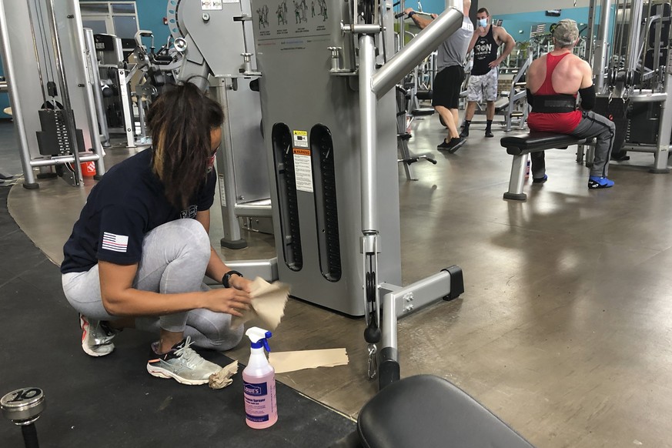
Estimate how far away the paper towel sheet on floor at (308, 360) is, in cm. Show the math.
Edges: (270, 363), (348, 358)
Physical span ≈ 25.9 cm
Apparent span = √((348 − 270)² + (363 − 358)²) = 78 px
Focal length ≈ 540 px
Distance = focal length × physical span / apparent span = 540 × 25.9 / 78 = 179.3 cm
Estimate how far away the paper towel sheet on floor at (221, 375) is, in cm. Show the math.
Edges: (208, 385), (238, 367)
Physical span ≈ 10.7 cm
Apparent span = √((238 − 208)² + (385 − 367)²) = 35 px
Distance = focal length × physical span / apparent span = 540 × 10.7 / 35 = 165.1 cm
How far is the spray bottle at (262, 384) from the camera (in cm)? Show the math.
Edges: (255, 326), (262, 429)
Physical span ≈ 26.6 cm
Apparent span = √((262 − 255)² + (429 − 326)²) = 103 px
Distance = focal length × physical span / apparent span = 540 × 26.6 / 103 = 139.5 cm
